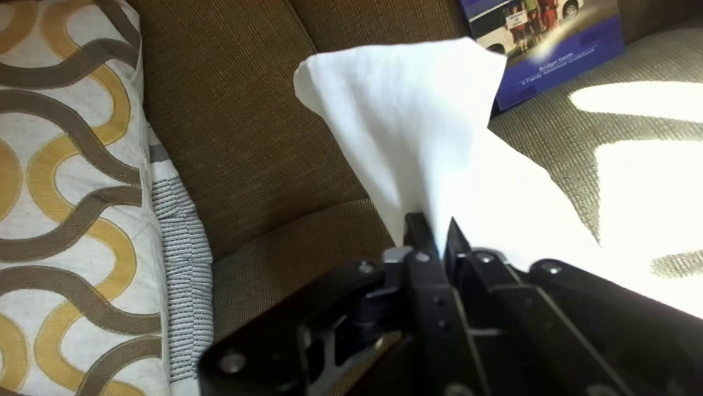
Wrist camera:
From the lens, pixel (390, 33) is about 0.482 metres away.
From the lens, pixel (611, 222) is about 0.372 metres away.
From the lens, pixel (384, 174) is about 0.164 metres away.
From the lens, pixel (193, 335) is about 0.510 metres away.
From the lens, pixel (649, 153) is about 0.378 metres away.
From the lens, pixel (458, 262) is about 0.134 metres away.
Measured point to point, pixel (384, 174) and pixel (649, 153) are 0.342 metres apart.
